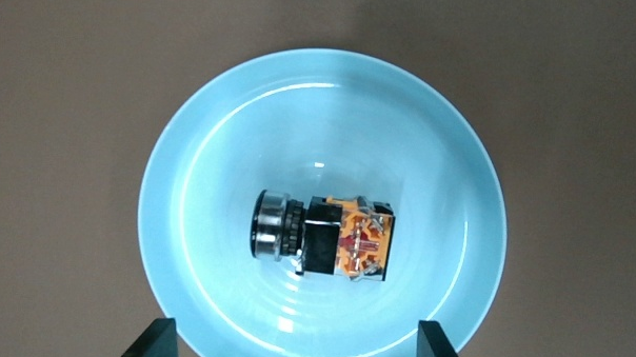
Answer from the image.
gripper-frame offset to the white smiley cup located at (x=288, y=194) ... No white smiley cup in view.
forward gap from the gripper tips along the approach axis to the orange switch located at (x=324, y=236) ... 2.6 cm.
